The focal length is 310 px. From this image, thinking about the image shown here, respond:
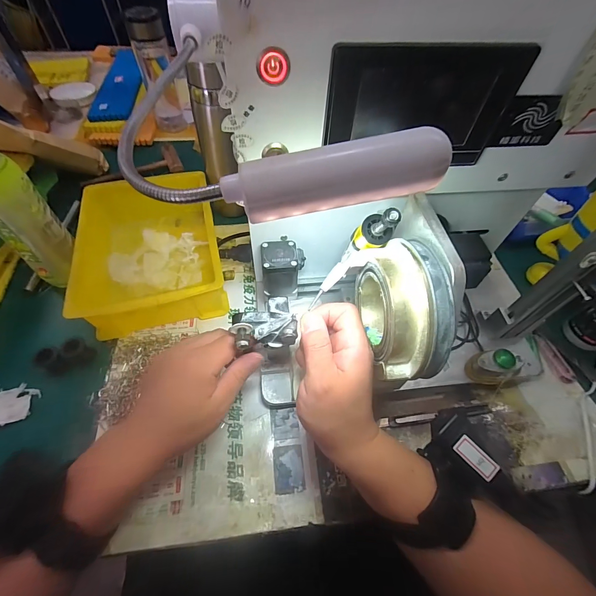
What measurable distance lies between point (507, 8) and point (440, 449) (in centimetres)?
30.6

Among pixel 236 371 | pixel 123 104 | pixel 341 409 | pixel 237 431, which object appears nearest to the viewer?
pixel 341 409

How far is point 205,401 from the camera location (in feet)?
0.869

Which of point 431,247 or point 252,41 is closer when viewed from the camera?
point 252,41

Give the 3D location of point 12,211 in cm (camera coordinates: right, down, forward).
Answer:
(-31.7, -9.6, 34.3)

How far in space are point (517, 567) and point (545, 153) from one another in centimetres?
34.4

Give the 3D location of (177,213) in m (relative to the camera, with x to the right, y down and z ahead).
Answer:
(-0.205, -0.144, 0.523)

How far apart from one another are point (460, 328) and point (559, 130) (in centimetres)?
23.9

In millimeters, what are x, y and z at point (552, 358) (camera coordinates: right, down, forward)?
(335, 80, 406)

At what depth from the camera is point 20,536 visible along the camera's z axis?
0.213 metres

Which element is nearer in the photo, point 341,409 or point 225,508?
point 341,409

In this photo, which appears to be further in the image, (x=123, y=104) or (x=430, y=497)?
(x=123, y=104)

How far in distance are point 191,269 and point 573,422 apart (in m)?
0.514

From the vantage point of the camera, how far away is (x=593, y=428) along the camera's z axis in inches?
13.67

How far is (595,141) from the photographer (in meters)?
0.270

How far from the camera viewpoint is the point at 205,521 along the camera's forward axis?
11.85 inches

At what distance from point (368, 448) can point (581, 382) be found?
0.340 meters

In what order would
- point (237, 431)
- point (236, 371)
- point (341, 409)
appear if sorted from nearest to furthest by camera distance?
point (341, 409)
point (236, 371)
point (237, 431)

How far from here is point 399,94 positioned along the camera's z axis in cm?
21.4

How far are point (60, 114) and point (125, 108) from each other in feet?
0.547

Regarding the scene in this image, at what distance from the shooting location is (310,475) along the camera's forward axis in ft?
1.074

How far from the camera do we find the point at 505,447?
346 millimetres

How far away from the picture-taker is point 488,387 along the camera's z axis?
381 millimetres
